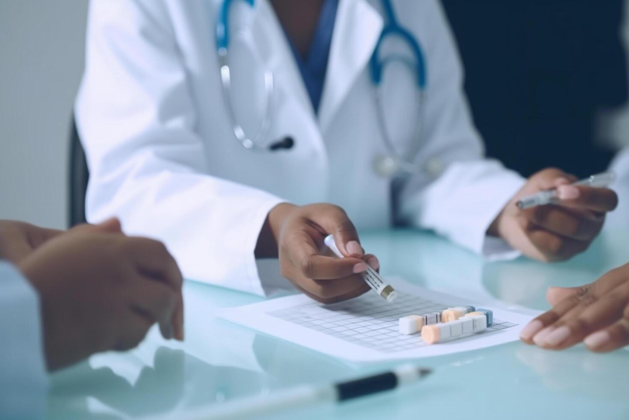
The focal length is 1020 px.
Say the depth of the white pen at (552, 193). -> around 1107 millimetres
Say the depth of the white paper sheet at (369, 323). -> around 882 millimetres
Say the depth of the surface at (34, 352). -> around 694 millimetres
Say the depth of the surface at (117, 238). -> around 725 millimetres
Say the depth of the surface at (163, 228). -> around 1088 millimetres
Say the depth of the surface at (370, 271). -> around 901 millimetres
